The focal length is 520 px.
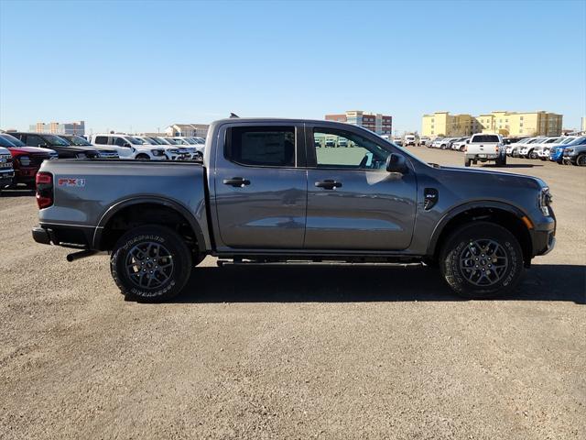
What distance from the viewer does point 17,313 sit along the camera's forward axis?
5.16m

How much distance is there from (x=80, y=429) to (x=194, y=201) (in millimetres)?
2724

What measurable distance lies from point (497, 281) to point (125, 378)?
12.7ft

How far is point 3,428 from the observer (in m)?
3.13

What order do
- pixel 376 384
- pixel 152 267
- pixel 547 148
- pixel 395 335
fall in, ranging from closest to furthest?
pixel 376 384, pixel 395 335, pixel 152 267, pixel 547 148

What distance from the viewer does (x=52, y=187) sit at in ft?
18.0

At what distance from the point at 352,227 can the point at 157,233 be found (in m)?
2.03

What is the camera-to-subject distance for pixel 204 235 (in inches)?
216

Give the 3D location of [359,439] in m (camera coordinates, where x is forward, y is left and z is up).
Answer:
(3.01, -0.38, -1.26)

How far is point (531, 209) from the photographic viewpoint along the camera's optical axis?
5.58 meters

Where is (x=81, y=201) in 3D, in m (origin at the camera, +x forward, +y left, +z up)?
(5.47, 2.20, 0.20)

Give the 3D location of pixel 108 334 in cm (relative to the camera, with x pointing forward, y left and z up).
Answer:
(467, 164, -101)

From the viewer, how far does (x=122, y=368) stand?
155 inches

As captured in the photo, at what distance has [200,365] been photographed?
13.1 feet

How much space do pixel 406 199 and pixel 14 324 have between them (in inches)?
158

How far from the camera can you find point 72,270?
698 cm

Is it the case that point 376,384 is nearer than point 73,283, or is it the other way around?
point 376,384

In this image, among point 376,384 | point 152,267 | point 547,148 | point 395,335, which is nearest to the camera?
point 376,384

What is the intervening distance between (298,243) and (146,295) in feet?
5.54

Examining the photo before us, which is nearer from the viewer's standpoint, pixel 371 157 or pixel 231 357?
pixel 231 357

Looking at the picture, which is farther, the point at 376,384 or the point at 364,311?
the point at 364,311

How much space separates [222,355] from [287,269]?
9.39ft

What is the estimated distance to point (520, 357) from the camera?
4.17m
